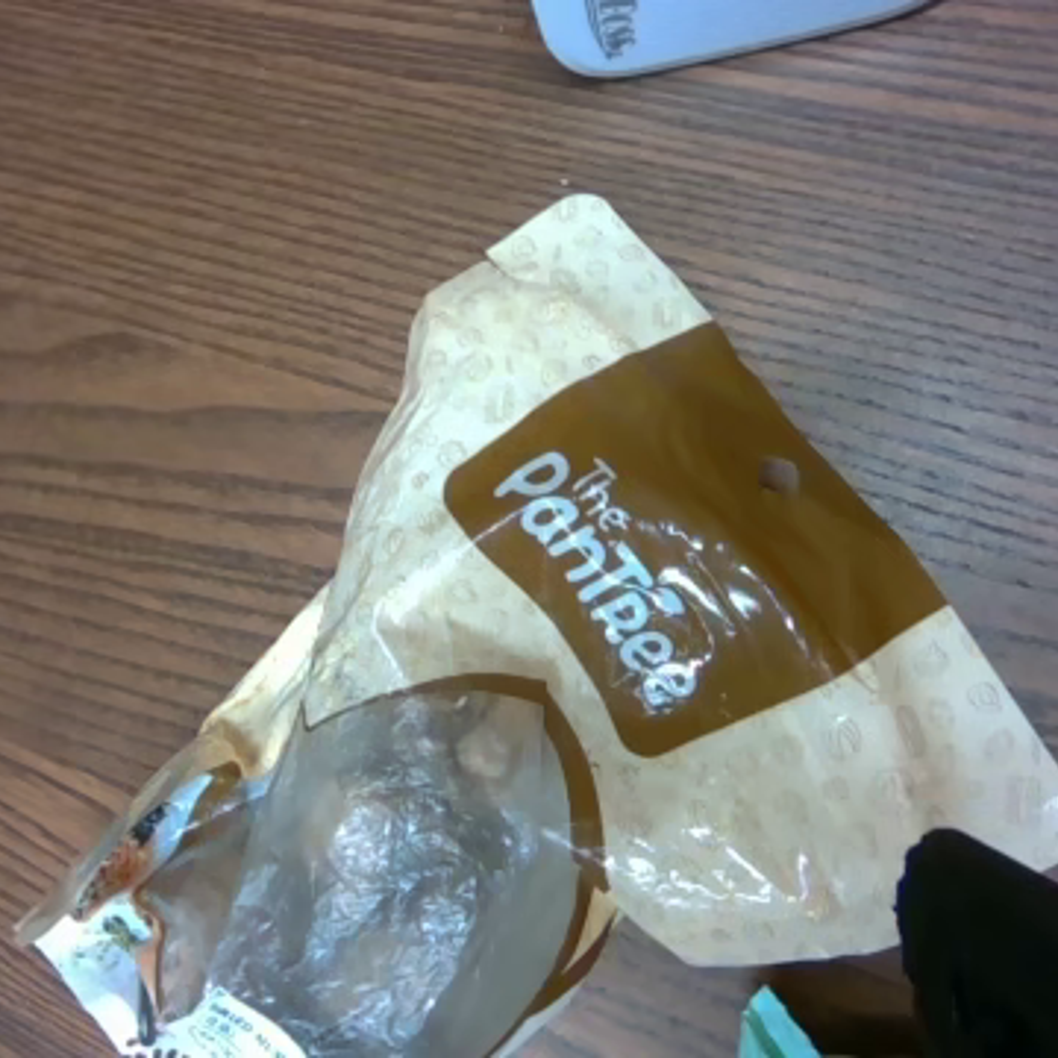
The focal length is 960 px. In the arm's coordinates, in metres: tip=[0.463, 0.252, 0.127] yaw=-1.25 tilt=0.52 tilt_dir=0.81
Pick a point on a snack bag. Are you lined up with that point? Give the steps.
Snack bag: at (624, 700)
Going straight down, the gripper lands at: (566, 725)
Gap right in the image ≈ 0.010 m
Gap up in the image ≈ 0.005 m
Image right, in the arm's axes = (cos(yaw), sin(yaw)) = (cos(-1.25), sin(-1.25)) = (0.315, -0.949)
Image up, in the arm's axes = (-sin(yaw), cos(yaw)) = (0.949, 0.315)
Move = gap right × image right + gap up × image up = 0.010 × (0.315, -0.949) + 0.005 × (0.949, 0.315) = (0.008, -0.008) m
Goal = tip + move = (0.463, 0.252) + (0.008, -0.008) = (0.471, 0.244) m
Distance to move = √(0.008² + (-0.008)²) = 0.011 m
Lined up (within 0.02 m)? 0.011 < 0.02, so yes
